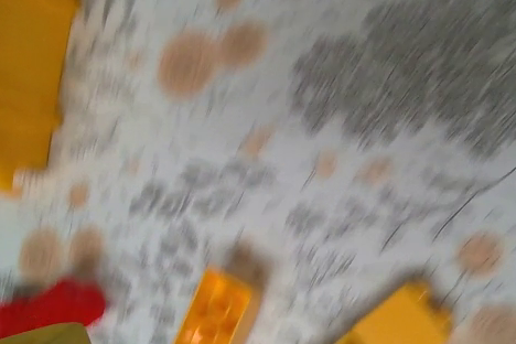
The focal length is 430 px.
Which lateral side of the fingertips, as seen in the photo, is the orange-yellow brick at (401, 331) on?
right
Left or right: which way does the orange-yellow brick at (401, 331) travel to reach the smooth boxy yellow brick at (223, 311) in this shot?
left
